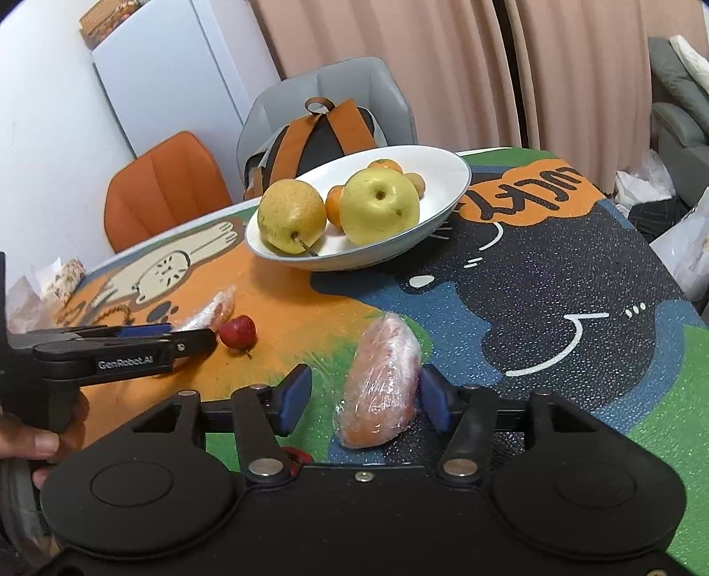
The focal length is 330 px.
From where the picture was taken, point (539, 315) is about seventeen centimetres away.
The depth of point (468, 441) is seven centimetres.
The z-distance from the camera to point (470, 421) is eight centimetres.
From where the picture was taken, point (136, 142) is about ninety-three centimetres away.
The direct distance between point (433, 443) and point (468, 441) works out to eight centimetres.
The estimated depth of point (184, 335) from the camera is nineteen centimetres.
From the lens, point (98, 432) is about twenty centimetres away.
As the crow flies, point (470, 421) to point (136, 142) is one hundred thirty-six centimetres.
